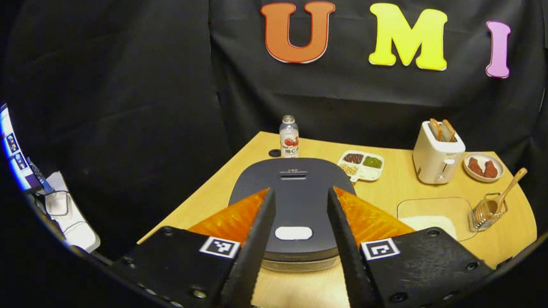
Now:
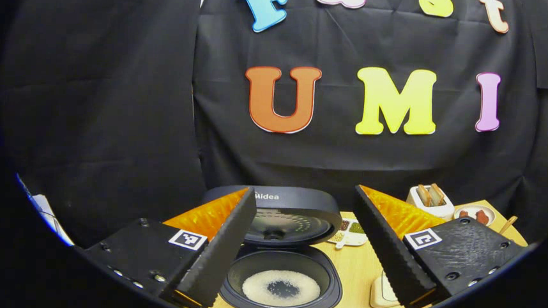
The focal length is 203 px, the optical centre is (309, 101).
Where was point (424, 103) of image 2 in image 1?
[435, 39]
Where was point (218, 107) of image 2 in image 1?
[236, 44]
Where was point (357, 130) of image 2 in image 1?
[371, 60]
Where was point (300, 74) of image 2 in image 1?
[314, 7]
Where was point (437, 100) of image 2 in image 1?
[448, 38]
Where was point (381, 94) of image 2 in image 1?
[393, 28]
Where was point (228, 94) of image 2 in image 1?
[244, 30]
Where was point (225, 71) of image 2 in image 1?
[240, 10]
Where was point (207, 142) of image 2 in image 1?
[225, 80]
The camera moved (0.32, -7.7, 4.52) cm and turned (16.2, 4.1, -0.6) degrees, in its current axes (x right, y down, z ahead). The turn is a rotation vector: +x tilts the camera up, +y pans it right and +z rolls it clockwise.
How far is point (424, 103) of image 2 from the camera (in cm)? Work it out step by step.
Match in image 1: (435, 39)
Lens distortion: too large to triangulate
Depth ≈ 71.6 cm
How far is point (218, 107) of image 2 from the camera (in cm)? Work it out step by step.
Match in image 1: (236, 44)
Lens distortion: too large to triangulate
Depth ≈ 81.8 cm
